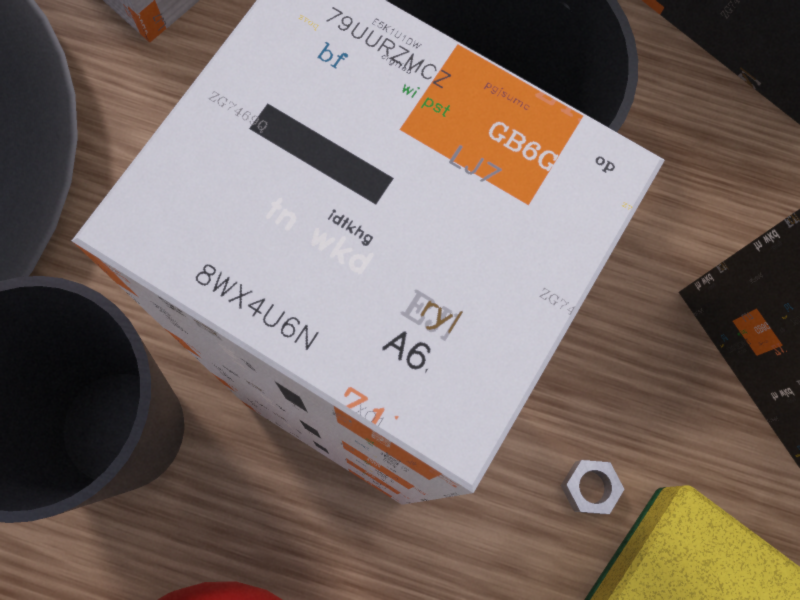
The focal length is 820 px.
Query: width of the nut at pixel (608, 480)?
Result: Somewhere near 0.024 meters.
